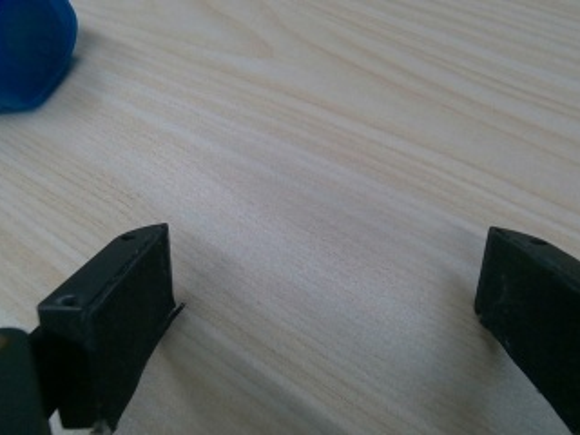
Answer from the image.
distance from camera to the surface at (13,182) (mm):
121
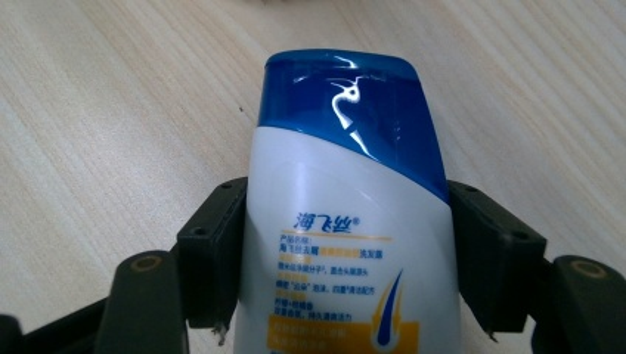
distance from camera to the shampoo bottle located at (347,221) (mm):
65
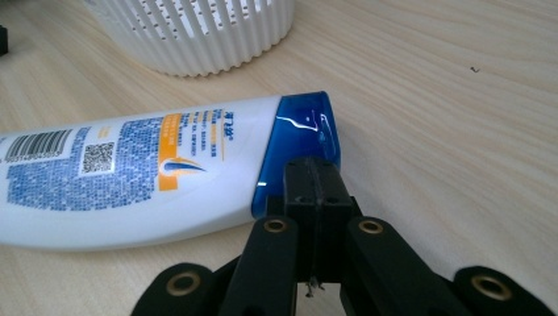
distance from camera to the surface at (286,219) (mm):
72
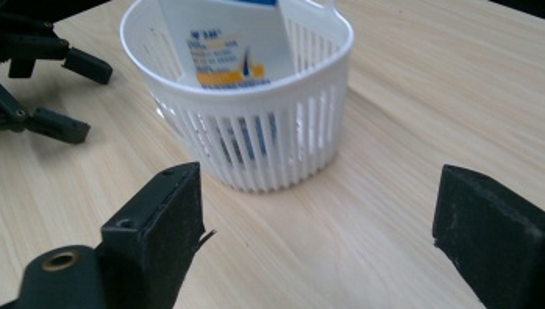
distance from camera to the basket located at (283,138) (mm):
206
